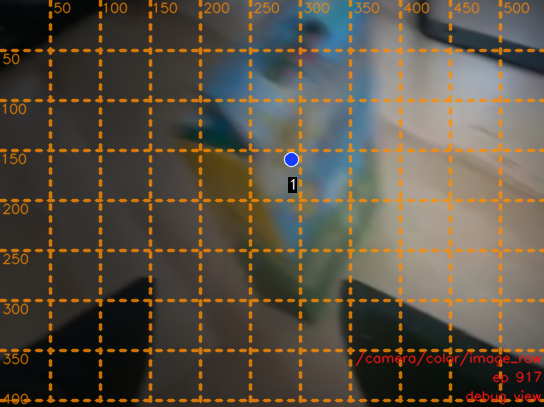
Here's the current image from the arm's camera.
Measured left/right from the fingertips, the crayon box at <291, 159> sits 11 millimeters right.
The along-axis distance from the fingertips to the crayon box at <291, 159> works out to 25 millimeters.
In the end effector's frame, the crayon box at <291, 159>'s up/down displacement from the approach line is 29 millimeters up.
